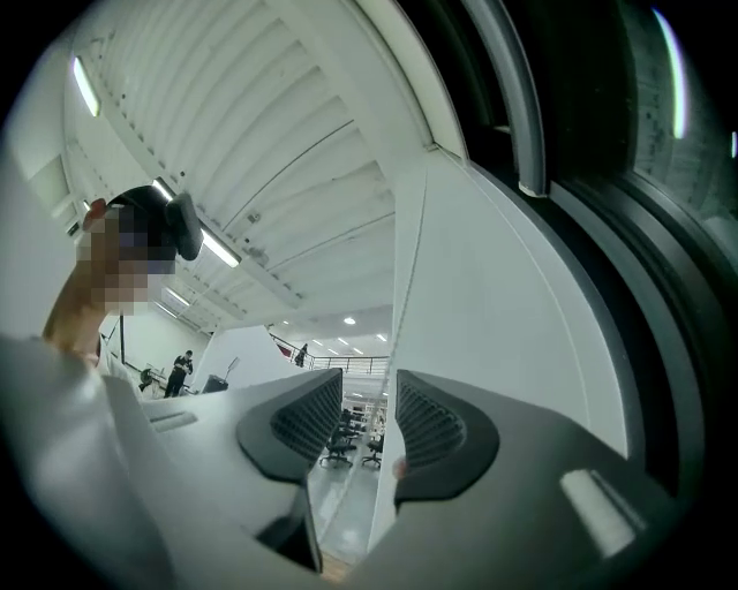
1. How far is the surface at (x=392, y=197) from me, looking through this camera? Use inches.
46.0 in
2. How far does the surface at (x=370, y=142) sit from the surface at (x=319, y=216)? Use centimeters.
74.5 cm
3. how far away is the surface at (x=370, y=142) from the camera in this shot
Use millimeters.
761 mm
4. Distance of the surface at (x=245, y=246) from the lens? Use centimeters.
170.9 cm
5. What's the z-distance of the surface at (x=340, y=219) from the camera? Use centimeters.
136.6 cm
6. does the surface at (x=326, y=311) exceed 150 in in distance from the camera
Nope
